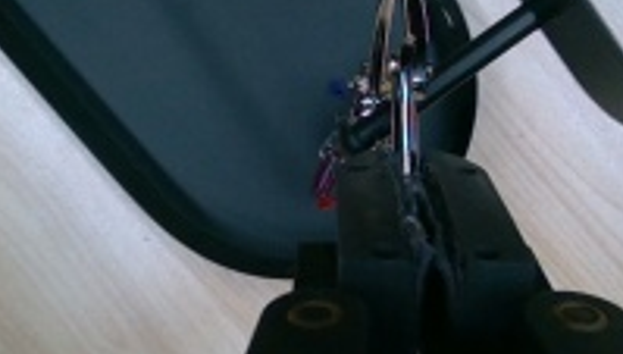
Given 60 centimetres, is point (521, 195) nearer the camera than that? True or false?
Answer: True.
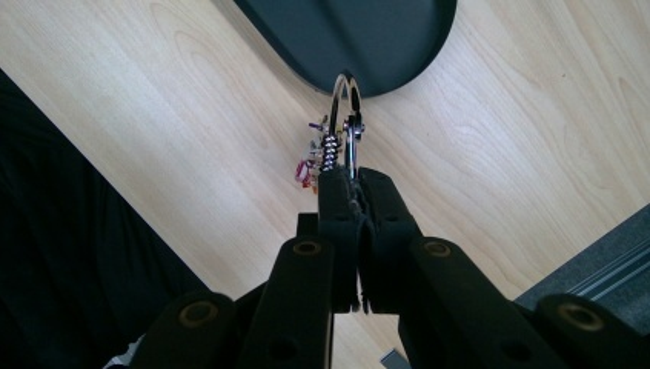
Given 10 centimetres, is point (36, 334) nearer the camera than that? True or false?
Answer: False.
